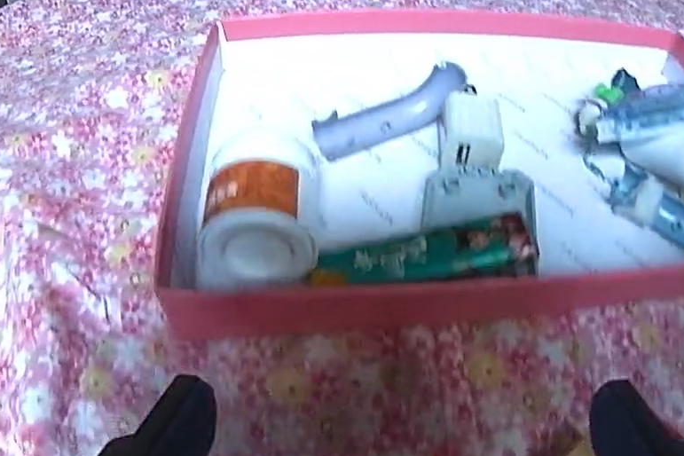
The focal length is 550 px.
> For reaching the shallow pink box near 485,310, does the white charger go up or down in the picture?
down
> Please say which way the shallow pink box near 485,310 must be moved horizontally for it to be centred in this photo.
left
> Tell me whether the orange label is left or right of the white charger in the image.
left
